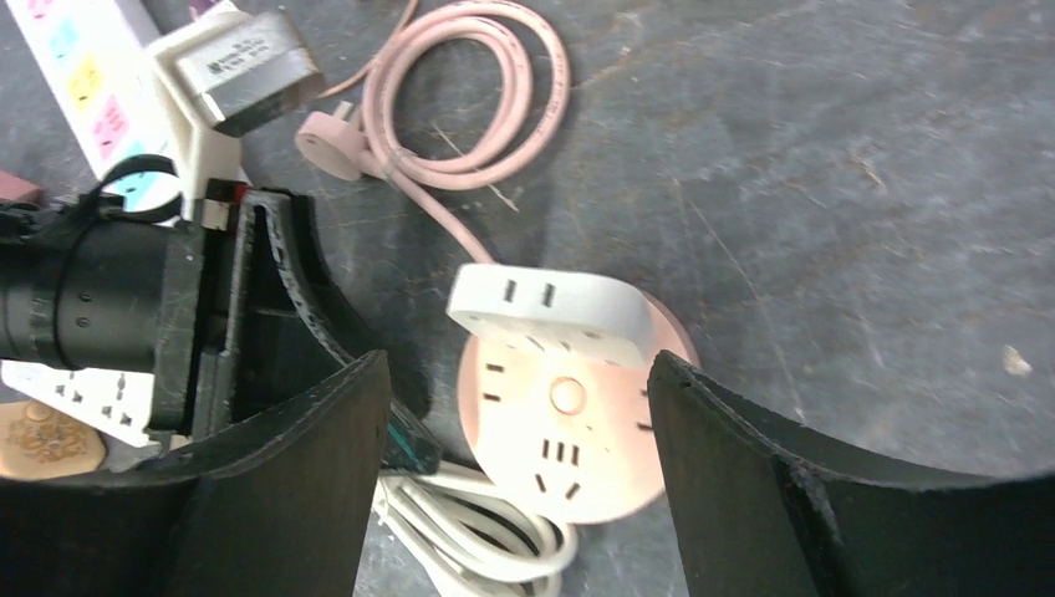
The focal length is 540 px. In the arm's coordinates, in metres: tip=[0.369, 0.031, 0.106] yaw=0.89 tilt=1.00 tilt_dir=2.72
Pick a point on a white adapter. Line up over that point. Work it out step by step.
White adapter: at (561, 314)
Spot straight below the gripper: (573, 354)
Gap right in the image ≈ 0.007 m, after correcting for the viewing angle (in raw pixels, the point is left of the landing spot)
Gap up in the image ≈ 0.013 m
Image right, in the arm's axes = (cos(yaw), sin(yaw)) = (cos(0.89), sin(0.89)) = (0.629, 0.777)
Image up, in the arm's axes = (-sin(yaw), cos(yaw)) = (-0.777, 0.629)
Move = gap right · image right + gap up · image up = 0.007 · (0.629, 0.777) + 0.013 · (-0.777, 0.629) = (-0.006, 0.014) m
Target = tip + move = (0.369, 0.031) + (-0.006, 0.014) = (0.363, 0.045) m
Length of the move = √((-0.006)² + 0.014²) = 0.015 m
Lined up before the move (within 0.02 m)? 0.015 < 0.02, so yes
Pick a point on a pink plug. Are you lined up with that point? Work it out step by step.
Pink plug: at (331, 137)
Spot straight below the gripper: (573, 354)
Gap right in the image ≈ -0.126 m
Gap up in the image ≈ 0.104 m
Image right, in the arm's axes = (cos(yaw), sin(yaw)) = (cos(0.89), sin(0.89)) = (0.629, 0.777)
Image up, in the arm's axes = (-sin(yaw), cos(yaw)) = (-0.777, 0.629)
Move = gap right · image right + gap up · image up = -0.126 · (0.629, 0.777) + 0.104 · (-0.777, 0.629) = (-0.160, -0.032) m
Target = tip + move = (0.369, 0.031) + (-0.160, -0.032) = (0.209, -0.001) m
Length of the move = √((-0.160)² + (-0.032)²) = 0.163 m
Lined up (within 0.02 m)? 0.163 ≥ 0.02, so no
